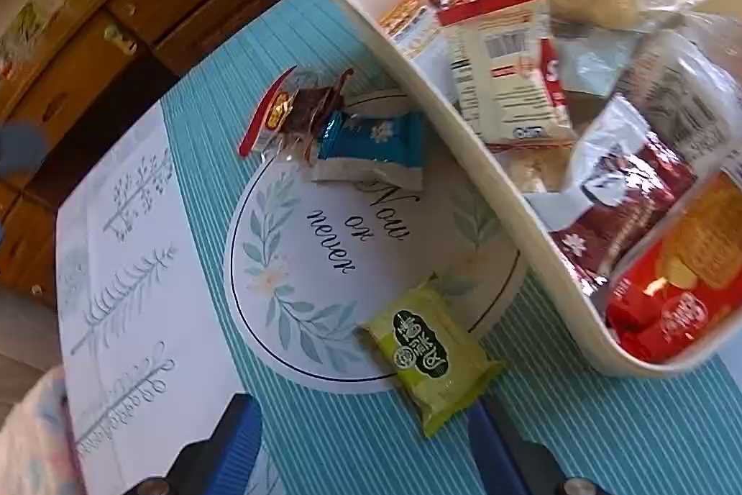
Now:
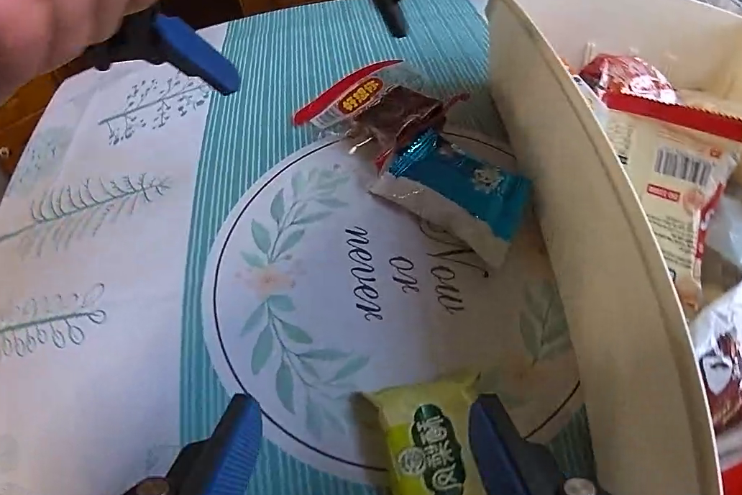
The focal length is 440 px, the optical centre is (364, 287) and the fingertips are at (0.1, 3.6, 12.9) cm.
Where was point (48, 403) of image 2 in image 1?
[160, 444]
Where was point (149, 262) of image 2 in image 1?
[186, 309]
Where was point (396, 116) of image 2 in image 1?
[305, 116]
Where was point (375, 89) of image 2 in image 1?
[285, 101]
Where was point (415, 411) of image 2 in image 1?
[393, 320]
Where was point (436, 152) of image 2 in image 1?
[343, 127]
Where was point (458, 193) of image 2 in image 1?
[368, 151]
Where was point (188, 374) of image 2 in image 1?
[243, 371]
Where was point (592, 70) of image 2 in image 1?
out of view
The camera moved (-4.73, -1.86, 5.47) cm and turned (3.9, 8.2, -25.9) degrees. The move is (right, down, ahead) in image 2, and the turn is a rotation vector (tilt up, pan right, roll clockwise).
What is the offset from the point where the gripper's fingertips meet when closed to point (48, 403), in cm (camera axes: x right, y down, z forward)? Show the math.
Match in image 1: (160, 444)
Lens distortion: too large to triangulate
Estimated depth ~ 19.0 cm
Right of the camera ~ -17.4 cm
Down from the camera ~ 6.3 cm
Offset = (right, down, depth) - fingertips = (-17.4, 6.3, 19.0) - (0.1, 3.6, 12.9) = (-17.5, 2.7, 6.1) cm
Between the fingers? no
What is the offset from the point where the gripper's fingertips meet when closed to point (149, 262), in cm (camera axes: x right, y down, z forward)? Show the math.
Match in image 1: (186, 309)
Lens distortion: too large to triangulate
Estimated depth ~ 22.8 cm
Right of the camera ~ -12.2 cm
Down from the camera ~ -1.5 cm
Offset = (right, down, depth) - fingertips = (-12.2, -1.5, 22.8) - (0.1, 3.6, 12.9) = (-12.3, -5.1, 9.9) cm
Between the fingers? no
